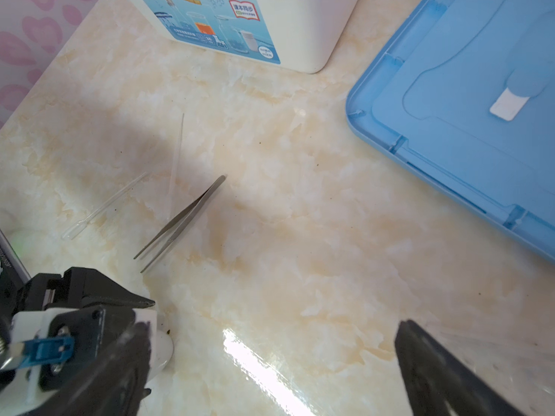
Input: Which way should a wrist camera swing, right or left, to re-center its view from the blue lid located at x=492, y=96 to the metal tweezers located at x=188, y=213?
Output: left
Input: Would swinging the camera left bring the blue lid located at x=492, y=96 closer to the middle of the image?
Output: no
